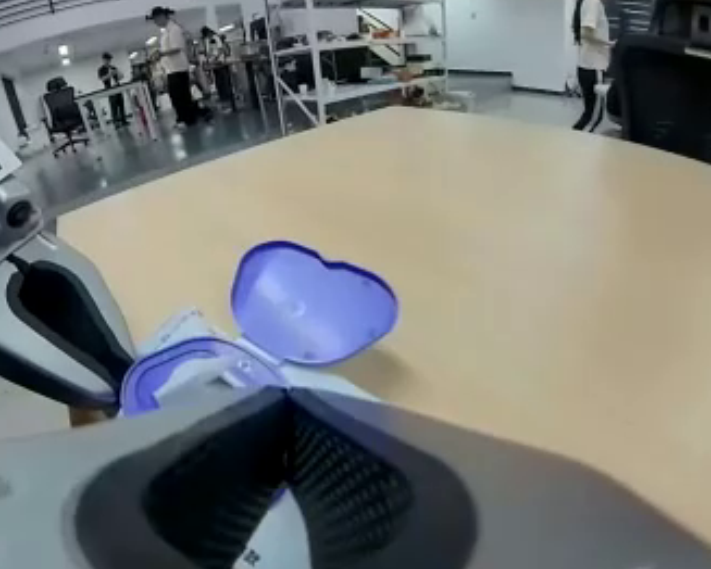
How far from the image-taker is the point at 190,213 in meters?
0.45

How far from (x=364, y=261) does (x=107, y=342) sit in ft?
0.81

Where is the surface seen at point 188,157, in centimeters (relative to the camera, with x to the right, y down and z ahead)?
(-149.3, -113.1, 254.3)

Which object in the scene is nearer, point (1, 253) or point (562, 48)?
point (1, 253)

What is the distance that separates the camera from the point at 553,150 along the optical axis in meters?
0.58

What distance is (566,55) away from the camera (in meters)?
5.04

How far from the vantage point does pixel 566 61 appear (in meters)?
5.12

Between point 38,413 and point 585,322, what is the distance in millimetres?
1664

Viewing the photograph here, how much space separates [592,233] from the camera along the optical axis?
36.2cm

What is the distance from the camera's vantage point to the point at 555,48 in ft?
16.56

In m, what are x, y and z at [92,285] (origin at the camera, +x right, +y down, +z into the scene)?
(-0.176, 0.007, 0.179)

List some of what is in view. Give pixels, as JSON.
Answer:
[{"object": "blue opening ring", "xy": [166, 368]}]

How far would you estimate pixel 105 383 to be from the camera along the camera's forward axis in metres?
0.16

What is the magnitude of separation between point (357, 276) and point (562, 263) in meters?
0.23

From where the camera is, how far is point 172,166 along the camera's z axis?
7.832ft

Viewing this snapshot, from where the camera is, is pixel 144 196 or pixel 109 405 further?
pixel 144 196

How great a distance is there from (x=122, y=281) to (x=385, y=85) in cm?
319.0

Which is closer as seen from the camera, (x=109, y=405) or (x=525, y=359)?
(x=109, y=405)
